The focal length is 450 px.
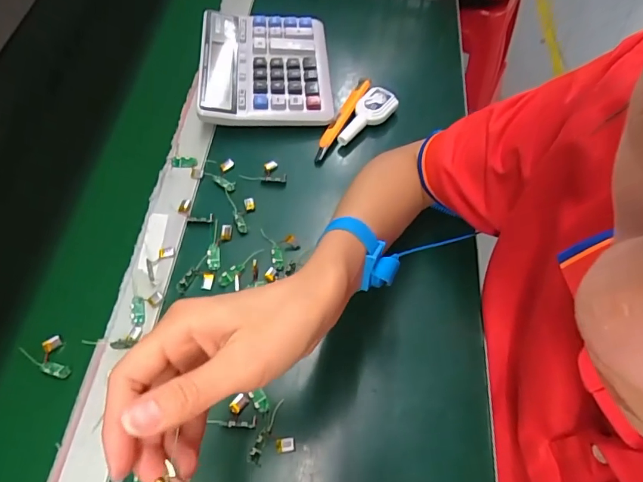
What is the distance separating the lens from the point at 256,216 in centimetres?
47.9

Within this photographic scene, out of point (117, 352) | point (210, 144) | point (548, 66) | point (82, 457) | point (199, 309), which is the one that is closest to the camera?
point (199, 309)

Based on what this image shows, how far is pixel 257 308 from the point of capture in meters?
0.235

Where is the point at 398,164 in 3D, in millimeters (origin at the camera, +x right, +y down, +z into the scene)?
(68, -68, 397)

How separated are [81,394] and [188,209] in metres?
0.200

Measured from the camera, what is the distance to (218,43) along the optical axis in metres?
0.565

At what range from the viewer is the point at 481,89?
1.182 meters

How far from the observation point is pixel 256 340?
0.734 feet

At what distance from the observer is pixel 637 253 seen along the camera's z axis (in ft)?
0.777

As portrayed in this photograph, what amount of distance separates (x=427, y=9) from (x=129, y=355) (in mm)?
636

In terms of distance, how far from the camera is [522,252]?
13.21 inches

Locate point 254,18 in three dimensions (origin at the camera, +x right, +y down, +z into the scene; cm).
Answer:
(-8.6, -28.7, 57.9)

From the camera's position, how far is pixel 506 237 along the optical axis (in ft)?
1.147

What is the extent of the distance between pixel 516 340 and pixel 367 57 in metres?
0.471

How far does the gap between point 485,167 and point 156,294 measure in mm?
310

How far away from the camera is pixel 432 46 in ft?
2.145

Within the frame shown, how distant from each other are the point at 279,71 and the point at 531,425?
17.63 inches

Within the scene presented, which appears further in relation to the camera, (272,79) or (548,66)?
(548,66)

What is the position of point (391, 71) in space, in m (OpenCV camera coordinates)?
(0.104, -0.251, 0.668)

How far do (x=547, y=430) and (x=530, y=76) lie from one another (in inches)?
63.54

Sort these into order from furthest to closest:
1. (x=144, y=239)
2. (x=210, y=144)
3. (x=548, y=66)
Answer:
(x=548, y=66) → (x=210, y=144) → (x=144, y=239)

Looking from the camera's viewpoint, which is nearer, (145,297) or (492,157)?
(492,157)

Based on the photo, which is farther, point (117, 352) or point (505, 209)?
point (117, 352)
